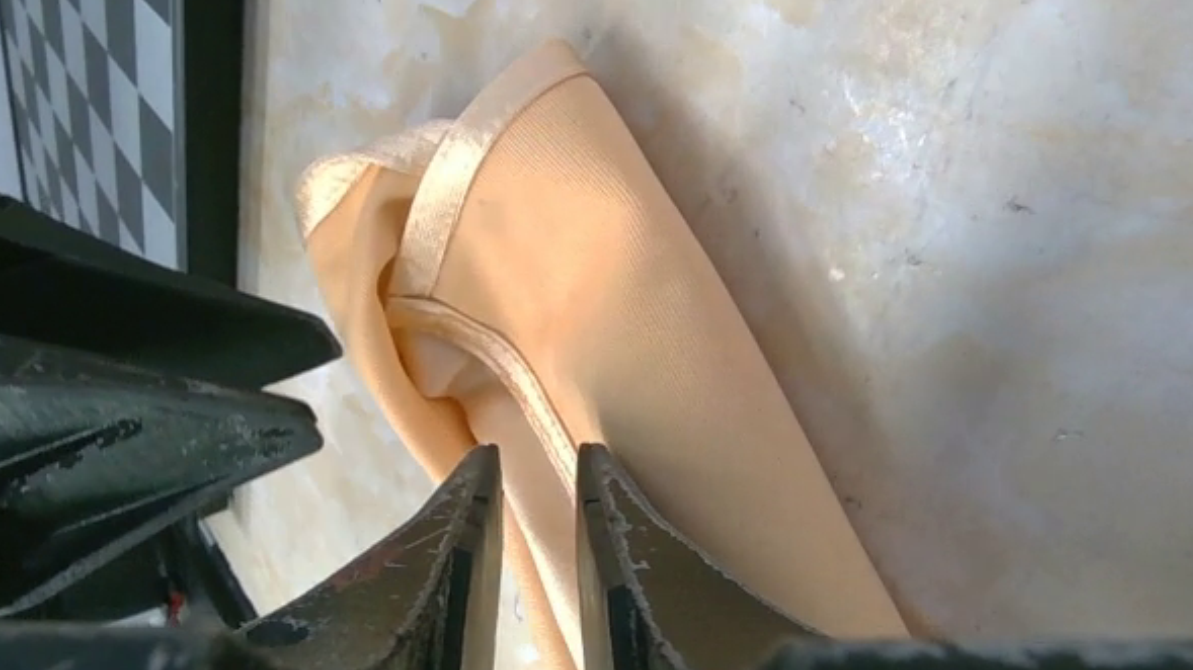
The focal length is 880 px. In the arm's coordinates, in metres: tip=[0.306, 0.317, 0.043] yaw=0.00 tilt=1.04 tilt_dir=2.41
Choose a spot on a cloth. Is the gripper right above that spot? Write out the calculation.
Cloth: pixel (545, 335)
Spot straight below the gripper: (655, 427)
Offset right in the image ≈ -0.007 m
Offset up in the image ≈ 0.020 m
Image right, in the arm's axes = (cos(yaw), sin(yaw)) = (cos(0.00), sin(0.00)) = (1.000, 0.000)
Image up, in the arm's axes = (-sin(yaw), cos(yaw)) = (0.000, 1.000)
Move = offset right * image right + offset up * image up = -0.007 * (1.000, 0.000) + 0.020 * (0.000, 1.000) = (-0.007, 0.020) m
Goal = tip + move = (0.306, 0.317) + (-0.007, 0.020) = (0.299, 0.337) m
Distance to move = sqrt((-0.007)^2 + 0.020^2) = 0.021 m
Lined up (within 0.02 m)? 0.021 >= 0.02, so no
